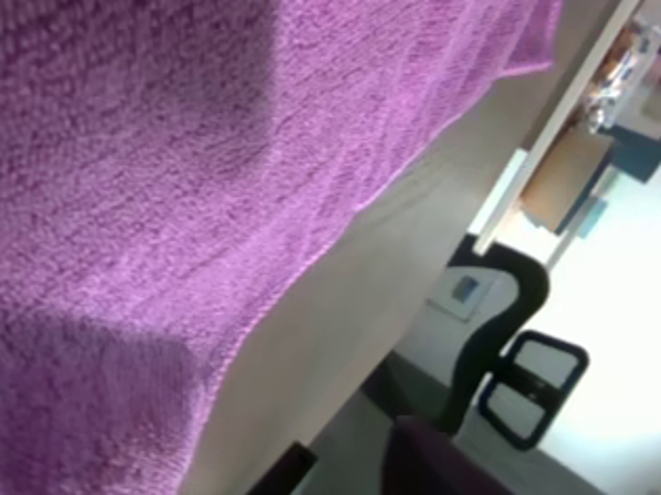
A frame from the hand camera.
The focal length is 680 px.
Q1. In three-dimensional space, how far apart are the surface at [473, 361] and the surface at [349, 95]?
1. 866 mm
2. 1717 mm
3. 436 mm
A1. 2

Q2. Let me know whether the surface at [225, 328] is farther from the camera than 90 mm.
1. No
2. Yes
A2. 2

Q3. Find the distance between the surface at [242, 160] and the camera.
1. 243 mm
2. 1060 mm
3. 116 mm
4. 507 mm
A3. 3

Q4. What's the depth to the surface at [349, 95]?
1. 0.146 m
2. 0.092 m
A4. 1

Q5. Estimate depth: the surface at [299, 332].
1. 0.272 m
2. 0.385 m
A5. 1

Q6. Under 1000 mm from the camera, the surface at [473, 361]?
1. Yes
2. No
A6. 2

